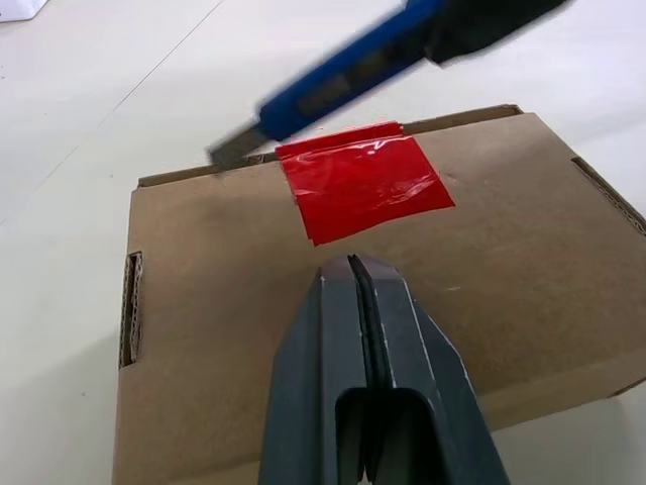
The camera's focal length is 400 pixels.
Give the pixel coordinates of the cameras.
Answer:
The camera can't see the cameras from here.
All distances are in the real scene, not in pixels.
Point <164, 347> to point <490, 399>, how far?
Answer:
about 3.1 inches
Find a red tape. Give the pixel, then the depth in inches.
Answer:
<363, 180>, 5.4 inches
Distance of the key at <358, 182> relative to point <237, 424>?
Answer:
I don't see the key anywhere in the frame.
